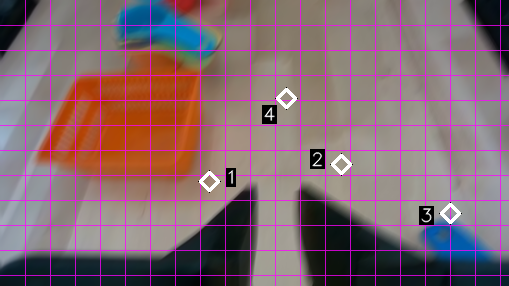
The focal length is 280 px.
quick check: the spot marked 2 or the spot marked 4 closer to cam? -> the spot marked 2
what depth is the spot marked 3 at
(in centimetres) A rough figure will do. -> 25 centimetres
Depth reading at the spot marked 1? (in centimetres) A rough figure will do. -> 30 centimetres
